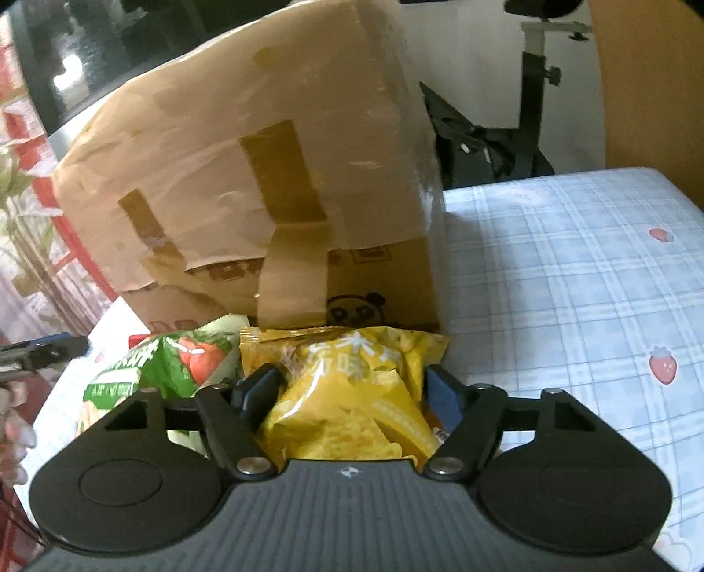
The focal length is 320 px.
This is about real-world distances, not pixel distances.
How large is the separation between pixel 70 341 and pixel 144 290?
3.31 inches

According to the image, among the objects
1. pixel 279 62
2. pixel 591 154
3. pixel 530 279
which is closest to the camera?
pixel 279 62

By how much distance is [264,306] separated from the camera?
0.13 metres

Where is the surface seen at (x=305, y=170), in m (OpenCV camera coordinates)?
(-0.020, -0.055, 0.141)

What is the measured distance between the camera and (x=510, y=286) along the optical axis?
239 mm

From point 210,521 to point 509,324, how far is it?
220 mm

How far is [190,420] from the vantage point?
0.08m

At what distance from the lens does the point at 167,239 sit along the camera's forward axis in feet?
0.62

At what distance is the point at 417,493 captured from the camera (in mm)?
48

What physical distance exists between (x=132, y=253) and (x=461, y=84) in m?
1.28

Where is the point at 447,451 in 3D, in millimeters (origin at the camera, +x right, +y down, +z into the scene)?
(20, 33, 60)

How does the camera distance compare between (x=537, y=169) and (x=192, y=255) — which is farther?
(x=537, y=169)

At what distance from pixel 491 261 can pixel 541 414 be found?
218mm

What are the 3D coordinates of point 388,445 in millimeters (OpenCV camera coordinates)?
(13, 49, 96)

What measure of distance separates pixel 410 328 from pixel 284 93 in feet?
0.49

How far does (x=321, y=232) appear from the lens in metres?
0.16

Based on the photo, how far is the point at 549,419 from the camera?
0.222 ft

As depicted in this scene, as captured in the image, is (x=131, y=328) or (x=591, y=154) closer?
(x=131, y=328)

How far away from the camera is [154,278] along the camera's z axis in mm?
222

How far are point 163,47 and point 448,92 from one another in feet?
3.89

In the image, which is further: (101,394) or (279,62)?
(101,394)

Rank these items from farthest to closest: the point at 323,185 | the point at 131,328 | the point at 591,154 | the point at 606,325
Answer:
1. the point at 591,154
2. the point at 131,328
3. the point at 606,325
4. the point at 323,185

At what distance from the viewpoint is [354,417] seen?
98 mm
